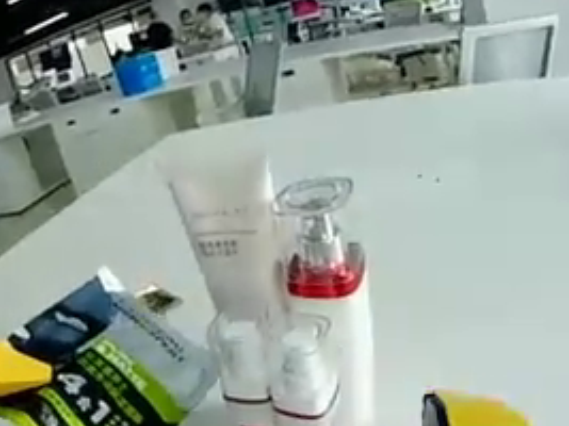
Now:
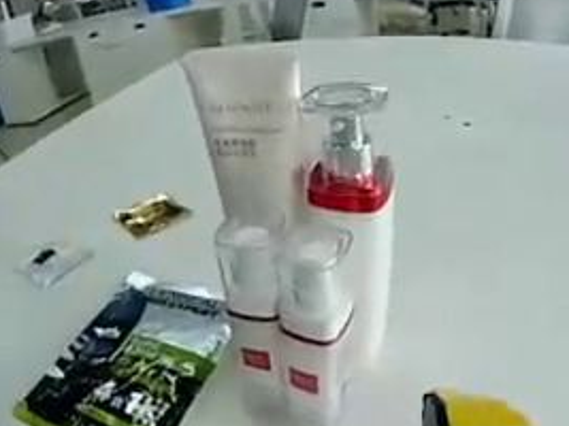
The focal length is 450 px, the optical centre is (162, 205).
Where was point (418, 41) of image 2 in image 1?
[385, 103]
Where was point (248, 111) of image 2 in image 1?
[227, 216]
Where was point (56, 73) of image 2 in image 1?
[37, 162]
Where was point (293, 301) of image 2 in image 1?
[282, 384]
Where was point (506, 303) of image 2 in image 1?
[489, 350]
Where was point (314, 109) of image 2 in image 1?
[286, 211]
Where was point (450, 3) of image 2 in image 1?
[416, 53]
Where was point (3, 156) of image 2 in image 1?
out of view
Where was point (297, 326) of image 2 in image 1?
[289, 405]
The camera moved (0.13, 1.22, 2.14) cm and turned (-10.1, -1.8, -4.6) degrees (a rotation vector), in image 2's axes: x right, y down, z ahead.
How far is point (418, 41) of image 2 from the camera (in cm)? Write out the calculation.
In image 1: (385, 103)
Lens distortion: too large to triangulate
Estimated depth ≈ 86.2 cm
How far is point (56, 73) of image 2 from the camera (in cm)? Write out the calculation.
In image 1: (37, 162)
Lens distortion: too large to triangulate
Estimated depth ≈ 377.2 cm
